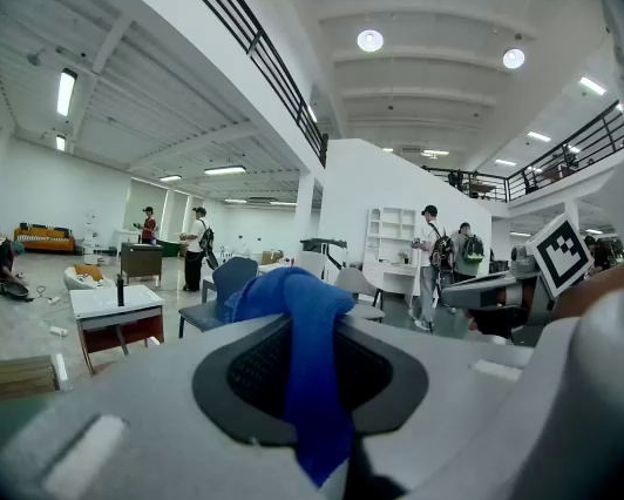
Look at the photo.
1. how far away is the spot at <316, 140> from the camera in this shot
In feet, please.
approximately 11.9 feet
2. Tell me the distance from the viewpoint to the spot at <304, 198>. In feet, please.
approximately 10.6 feet
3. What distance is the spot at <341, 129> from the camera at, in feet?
approximately 16.9 feet
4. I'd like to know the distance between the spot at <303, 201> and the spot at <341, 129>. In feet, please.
approximately 12.6 feet
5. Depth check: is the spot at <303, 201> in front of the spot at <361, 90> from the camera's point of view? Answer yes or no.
yes
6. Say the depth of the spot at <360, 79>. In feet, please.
approximately 12.5 feet
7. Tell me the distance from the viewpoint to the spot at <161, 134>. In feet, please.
approximately 7.0 feet
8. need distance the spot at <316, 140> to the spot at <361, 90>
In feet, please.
approximately 9.7 feet
